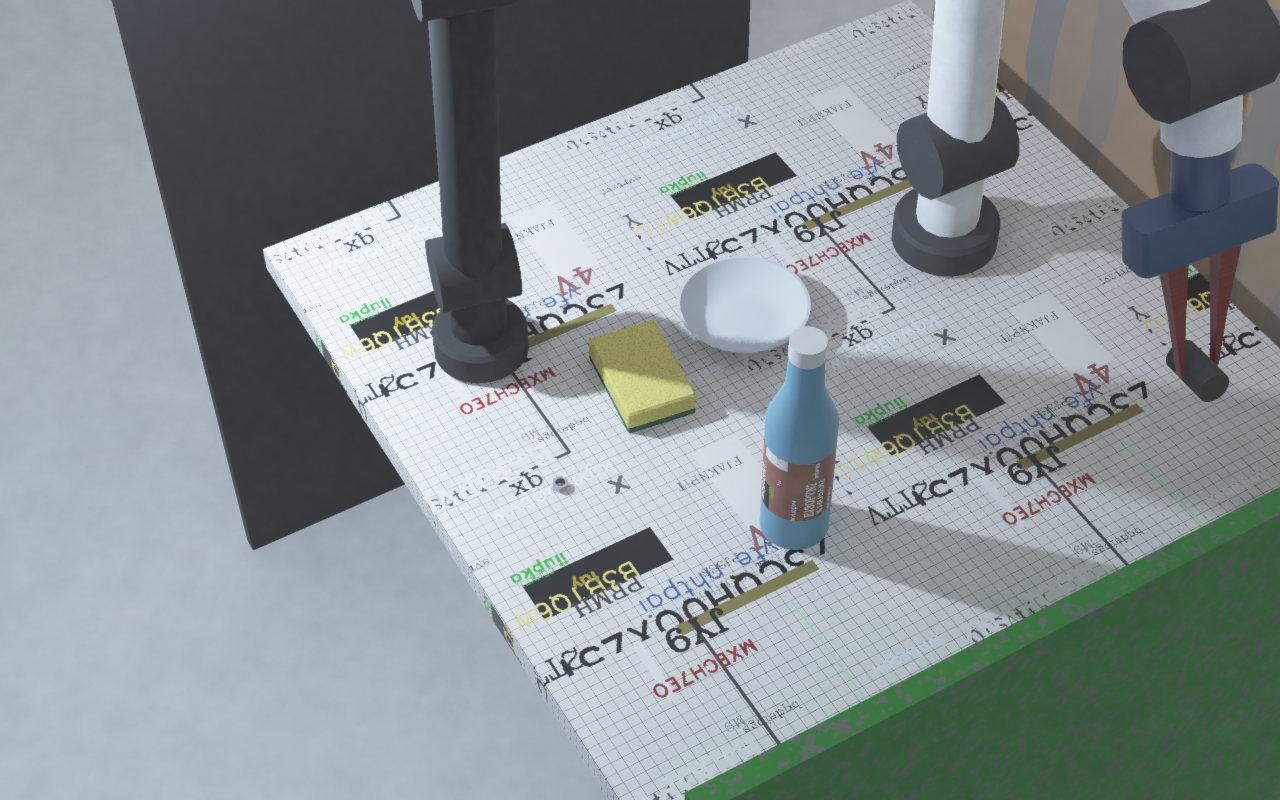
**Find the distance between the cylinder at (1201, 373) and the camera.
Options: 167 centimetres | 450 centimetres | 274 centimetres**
167 centimetres

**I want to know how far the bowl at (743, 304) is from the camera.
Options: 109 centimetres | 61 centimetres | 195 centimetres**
195 centimetres

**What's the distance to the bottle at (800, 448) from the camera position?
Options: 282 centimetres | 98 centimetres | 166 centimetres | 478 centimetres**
166 centimetres

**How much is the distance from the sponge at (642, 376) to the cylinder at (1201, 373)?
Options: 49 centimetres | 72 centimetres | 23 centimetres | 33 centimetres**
49 centimetres

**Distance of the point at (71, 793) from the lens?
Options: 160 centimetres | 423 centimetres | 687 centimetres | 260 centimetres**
260 centimetres

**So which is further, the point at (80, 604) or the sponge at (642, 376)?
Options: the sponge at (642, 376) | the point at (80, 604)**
the point at (80, 604)

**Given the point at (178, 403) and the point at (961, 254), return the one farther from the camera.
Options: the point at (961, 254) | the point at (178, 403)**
the point at (178, 403)

